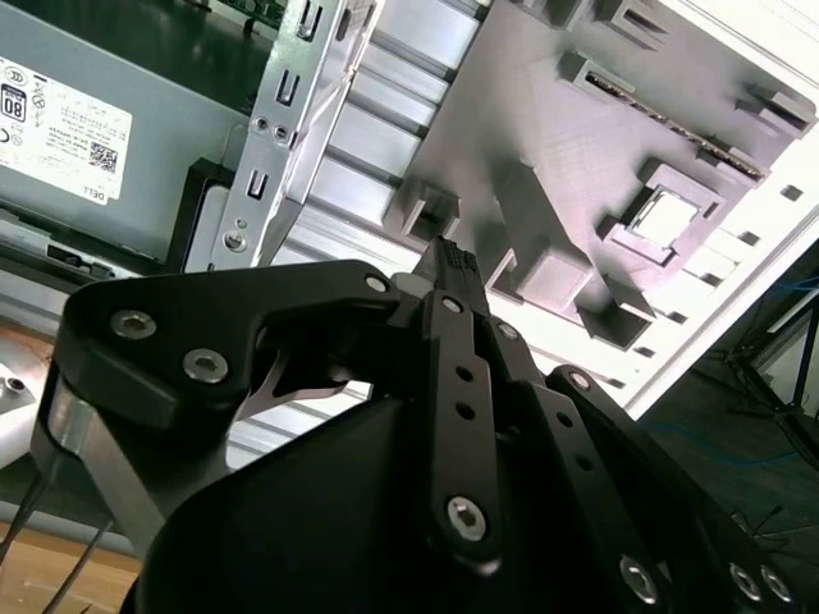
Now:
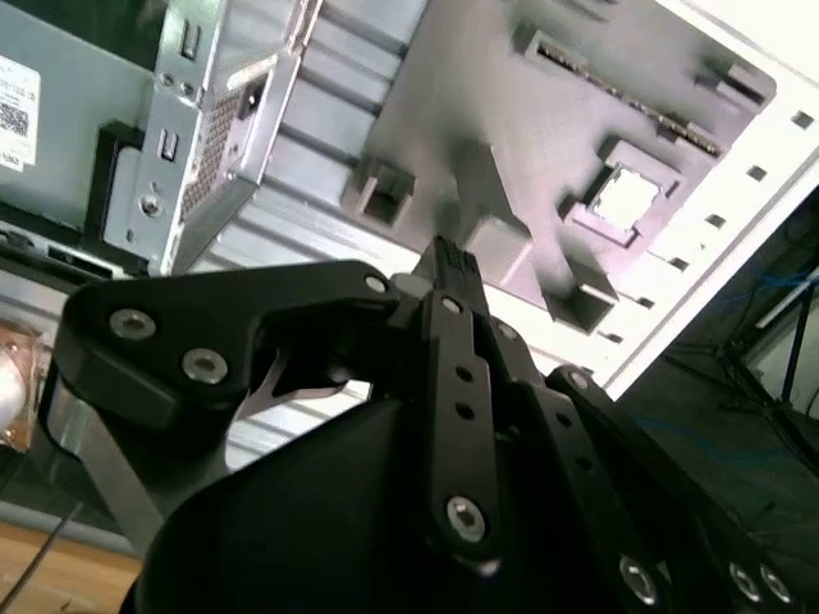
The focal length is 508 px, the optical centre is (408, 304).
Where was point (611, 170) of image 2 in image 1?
[650, 192]
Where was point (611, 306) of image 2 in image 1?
[648, 323]
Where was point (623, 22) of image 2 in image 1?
[670, 50]
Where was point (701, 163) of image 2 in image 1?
[740, 184]
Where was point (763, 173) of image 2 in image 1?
[799, 193]
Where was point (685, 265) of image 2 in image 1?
[718, 281]
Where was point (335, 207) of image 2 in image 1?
[377, 226]
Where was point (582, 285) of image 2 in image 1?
[621, 303]
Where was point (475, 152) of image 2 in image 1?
[519, 174]
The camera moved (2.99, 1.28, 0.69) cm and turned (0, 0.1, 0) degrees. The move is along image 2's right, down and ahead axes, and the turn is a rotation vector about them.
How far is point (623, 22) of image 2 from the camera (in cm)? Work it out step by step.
Same point in image 1: (670, 50)
Lens distortion: small
Without the rotation = (670, 50) rotated by (0, -0.1, 0) degrees = (669, 50)
Shift in x = 669 - 623 = 46 px
Pixels from centre = 669 - 408 = 261 px
Depth = (focal length * move right - pixels from centre * move ahead) / shift = (508 * 2.99 - 261 * 0.69) / 46 = (1518.92 - 180.09) / 46 = 1338.83 / 46 = 29.1 cm
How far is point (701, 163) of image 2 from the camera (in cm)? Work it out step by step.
Same point in image 1: (740, 184)
Lens distortion: small
Without the rotation = (740, 184) rotated by (0, -0.1, 0) degrees = (739, 184)
Shift in x = 739 - 701 = 38 px
Pixels from centre = 739 - 408 = 331 px
Depth = (focal length * move right - pixels from centre * move ahead) / shift = (508 * 2.99 - 331 * 0.69) / 38 = (1518.92 - 228.39) / 38 = 1290.53 / 38 = 34.0 cm
